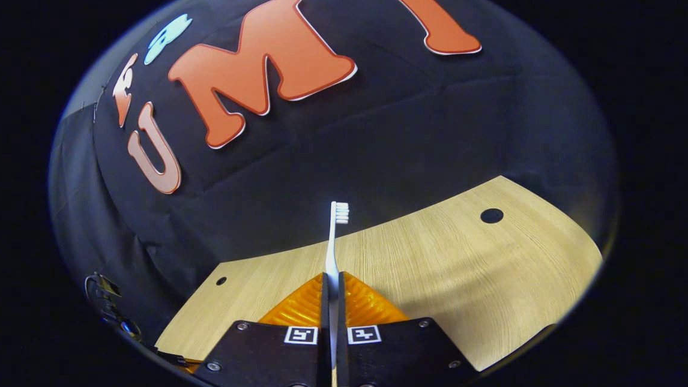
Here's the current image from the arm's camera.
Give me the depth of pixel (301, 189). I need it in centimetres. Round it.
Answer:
45 centimetres or so.
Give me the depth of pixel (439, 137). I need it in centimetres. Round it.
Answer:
Around 38 centimetres.
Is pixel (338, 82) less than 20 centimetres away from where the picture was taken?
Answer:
No.
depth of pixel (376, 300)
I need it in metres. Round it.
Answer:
It's roughly 0.10 metres from the lens.
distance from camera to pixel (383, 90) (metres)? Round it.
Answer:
Roughly 0.32 metres.
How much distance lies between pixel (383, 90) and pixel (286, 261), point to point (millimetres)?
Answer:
They're about 550 millimetres apart.
